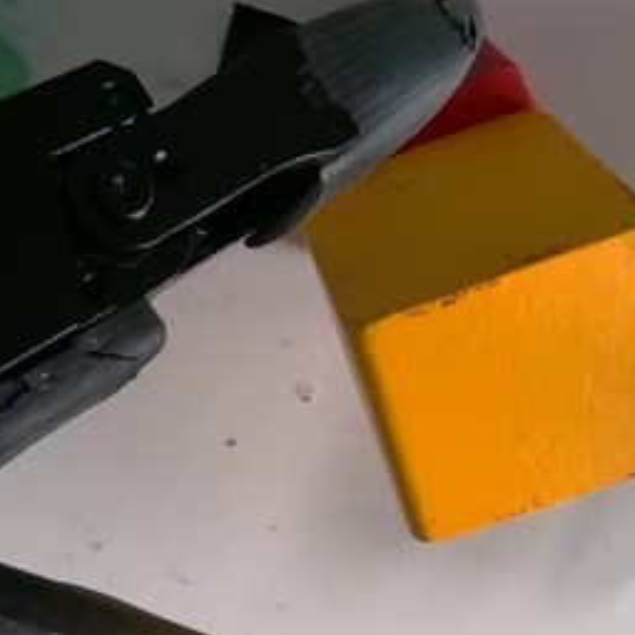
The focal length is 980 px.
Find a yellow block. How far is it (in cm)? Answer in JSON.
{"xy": [491, 260], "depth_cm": 13.8}
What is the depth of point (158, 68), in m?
0.207
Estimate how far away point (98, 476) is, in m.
0.274
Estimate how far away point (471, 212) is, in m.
0.149
